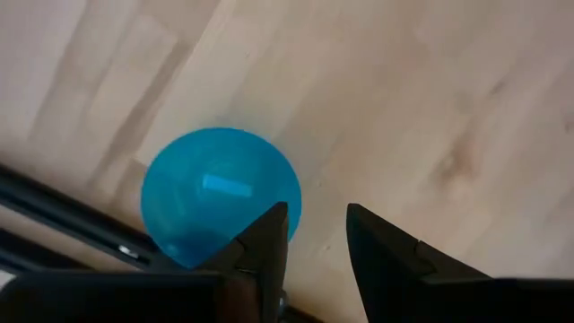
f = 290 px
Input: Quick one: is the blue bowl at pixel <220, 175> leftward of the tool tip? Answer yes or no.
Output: Yes.
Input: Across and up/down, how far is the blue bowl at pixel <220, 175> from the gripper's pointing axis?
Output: 0.069 meters to the left; 0.036 meters down.
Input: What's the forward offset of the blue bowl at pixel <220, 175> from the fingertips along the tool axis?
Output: 0.129 meters.
